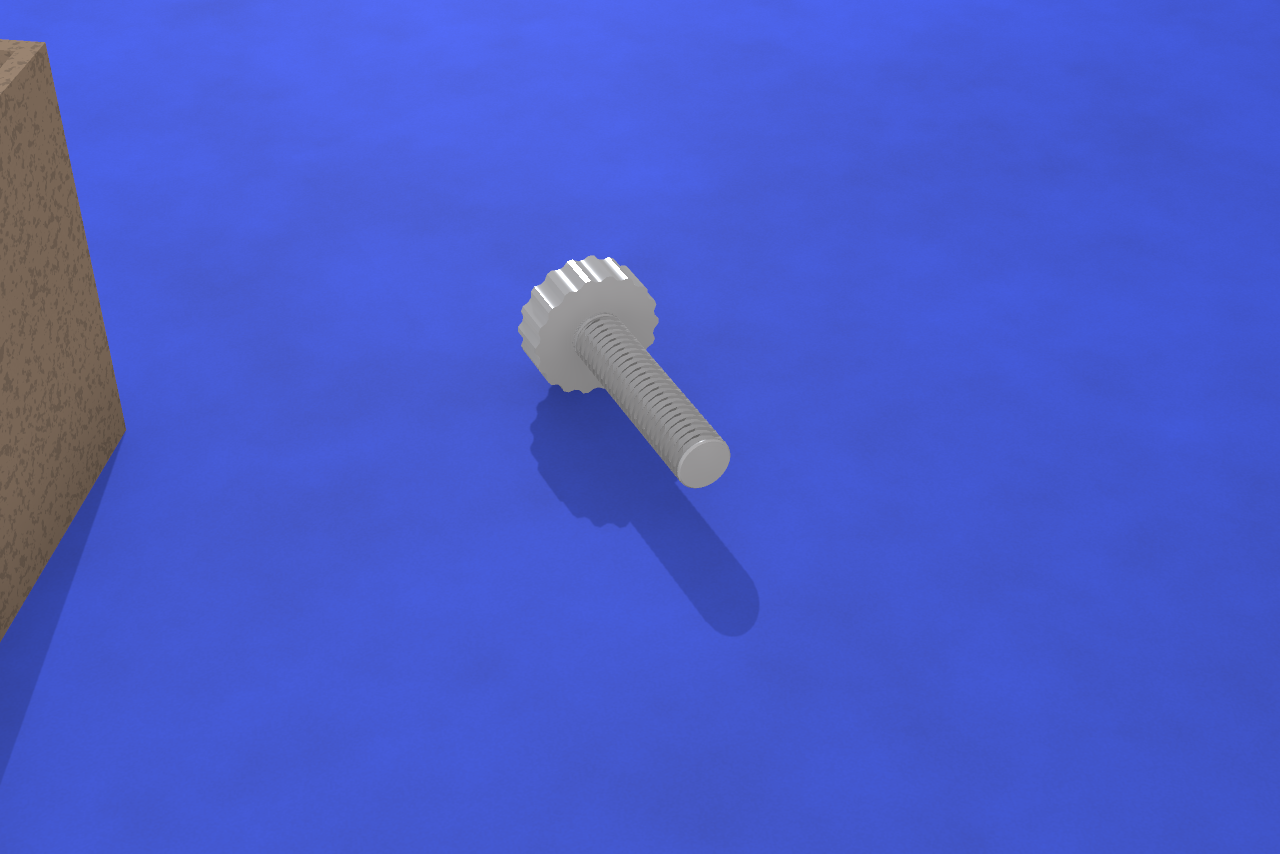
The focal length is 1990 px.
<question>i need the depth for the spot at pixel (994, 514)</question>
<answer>0.529 metres</answer>
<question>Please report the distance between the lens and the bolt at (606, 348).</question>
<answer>0.548 metres</answer>
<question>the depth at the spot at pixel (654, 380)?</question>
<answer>0.534 metres</answer>
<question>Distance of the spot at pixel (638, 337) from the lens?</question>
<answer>0.569 metres</answer>
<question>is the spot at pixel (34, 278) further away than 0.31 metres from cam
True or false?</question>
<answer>true</answer>
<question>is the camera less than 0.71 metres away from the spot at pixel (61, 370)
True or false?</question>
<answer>true</answer>
